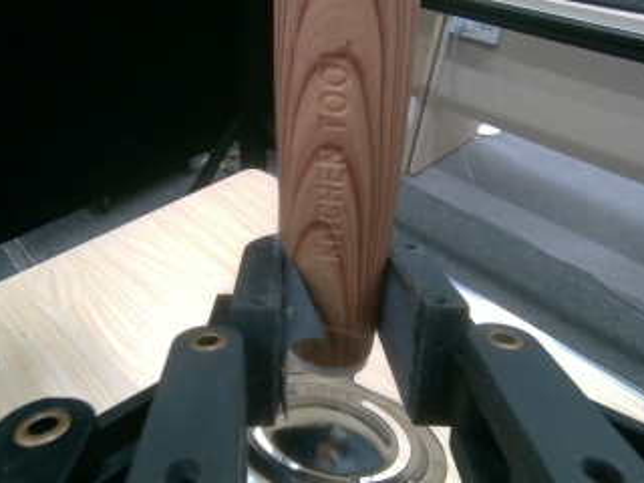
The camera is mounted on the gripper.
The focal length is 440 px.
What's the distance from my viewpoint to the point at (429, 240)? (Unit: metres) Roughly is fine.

Around 1.42 metres.

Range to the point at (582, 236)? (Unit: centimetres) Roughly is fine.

That's 146 centimetres.

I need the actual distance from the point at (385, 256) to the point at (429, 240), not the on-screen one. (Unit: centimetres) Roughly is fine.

Just about 137 centimetres.

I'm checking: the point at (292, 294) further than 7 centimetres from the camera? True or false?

true

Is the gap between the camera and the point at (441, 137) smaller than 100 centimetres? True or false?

false

